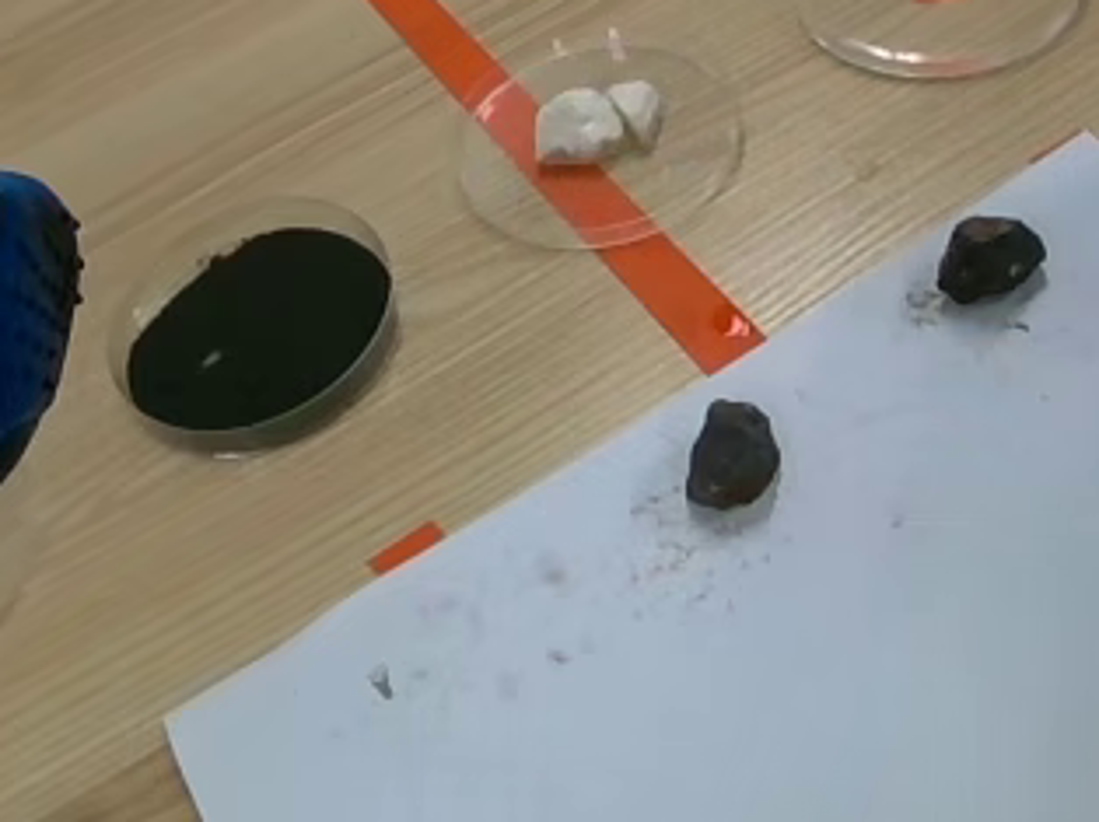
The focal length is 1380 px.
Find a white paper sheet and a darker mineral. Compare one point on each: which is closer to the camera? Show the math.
White paper sheet: pixel (978, 746), depth ≈ 28.9 cm
Darker mineral: pixel (736, 459), depth ≈ 33.1 cm
Compare the depths: 28.9 < 33.1
Closer to the camera: white paper sheet
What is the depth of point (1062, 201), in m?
0.380
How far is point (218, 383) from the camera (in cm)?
39.8
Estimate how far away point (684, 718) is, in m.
0.306
